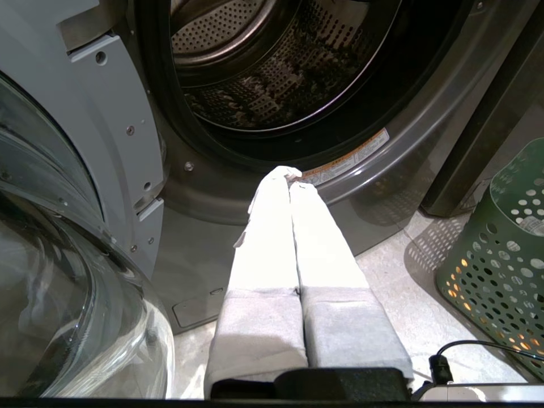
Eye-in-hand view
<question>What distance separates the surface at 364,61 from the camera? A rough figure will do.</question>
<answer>67 cm from the camera.</answer>
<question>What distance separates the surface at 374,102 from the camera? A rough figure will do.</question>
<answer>63 cm from the camera.</answer>
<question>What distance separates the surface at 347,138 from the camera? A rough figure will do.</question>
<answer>61 cm from the camera.</answer>
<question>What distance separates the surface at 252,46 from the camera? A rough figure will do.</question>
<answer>91 cm from the camera.</answer>
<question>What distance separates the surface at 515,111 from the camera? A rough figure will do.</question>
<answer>73 cm from the camera.</answer>
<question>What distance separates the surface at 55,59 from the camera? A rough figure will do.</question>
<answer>21 cm from the camera.</answer>
